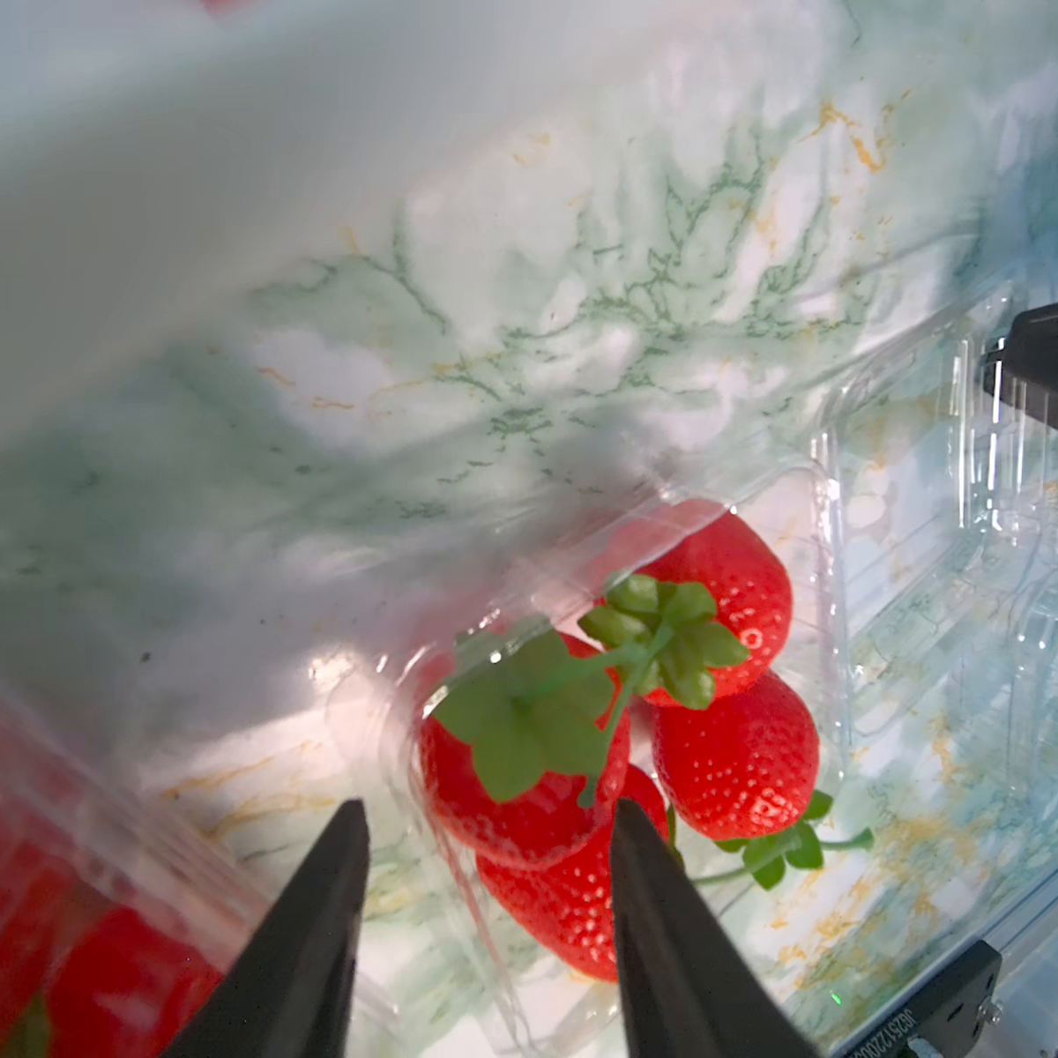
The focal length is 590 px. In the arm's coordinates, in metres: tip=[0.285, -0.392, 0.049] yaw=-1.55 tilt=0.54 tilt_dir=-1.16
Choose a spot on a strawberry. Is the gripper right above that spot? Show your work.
Strawberry: at (741, 751)
Going straight down, the gripper lands at: (435, 775)
Error right in the picture: about 0.070 m
Error up in the picture: about -0.012 m (as if seen from straight overhead; perspective puts the point's pixel above the landing spot)
Picture right, in the arm's axes = (cos(yaw), sin(yaw)) = (cos(-1.55), sin(-1.55)) = (0.021, -1.000)
Picture up, in the arm's axes = (-sin(yaw), cos(yaw)) = (1.000, 0.021)
Move = error right * picture right + error up * picture up = 0.070 * (0.021, -1.000) + (-0.012) * (1.000, 0.021) = (-0.011, -0.070) m
Goal = tip + move = (0.285, -0.392) + (-0.011, -0.070) = (0.274, -0.462) m
Length of the move = sqrt((-0.011)^2 + (-0.070)^2) = 0.071 m
Lined up (within 0.02 m)? 0.071 >= 0.02, so no
